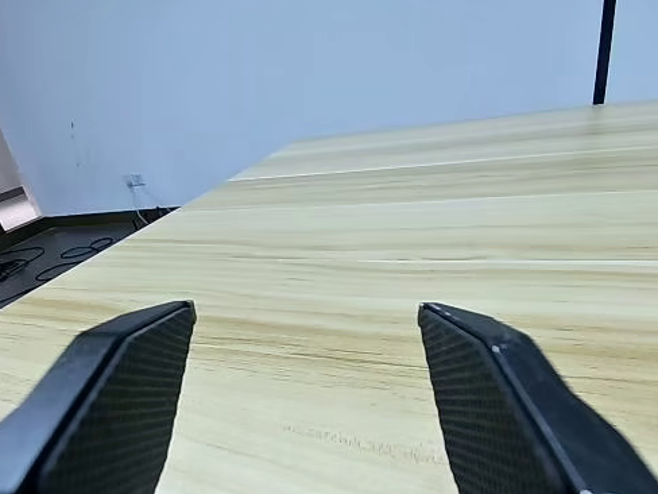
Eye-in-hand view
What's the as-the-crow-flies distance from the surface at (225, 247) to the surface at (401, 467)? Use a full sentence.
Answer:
A string stretched from the surface at (225, 247) to the surface at (401, 467) would measure 0.262 m.
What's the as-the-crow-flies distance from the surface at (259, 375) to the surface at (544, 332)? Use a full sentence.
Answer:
A string stretched from the surface at (259, 375) to the surface at (544, 332) would measure 0.137 m.
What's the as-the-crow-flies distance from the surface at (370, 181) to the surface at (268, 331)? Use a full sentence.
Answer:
A string stretched from the surface at (370, 181) to the surface at (268, 331) would measure 0.289 m.
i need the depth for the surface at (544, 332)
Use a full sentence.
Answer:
The distance between the lens and the surface at (544, 332) is 0.191 m.
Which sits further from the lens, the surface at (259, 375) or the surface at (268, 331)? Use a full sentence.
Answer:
Checking the surface at (268, 331) against the surface at (259, 375), the farther from the camera turns out to be the surface at (268, 331).
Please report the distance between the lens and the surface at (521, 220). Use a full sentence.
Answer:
From the viewpoint of this photo, the surface at (521, 220) is 0.310 m away.
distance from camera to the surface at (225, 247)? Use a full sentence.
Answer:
The surface at (225, 247) has a depth from the camera of 0.359 m.
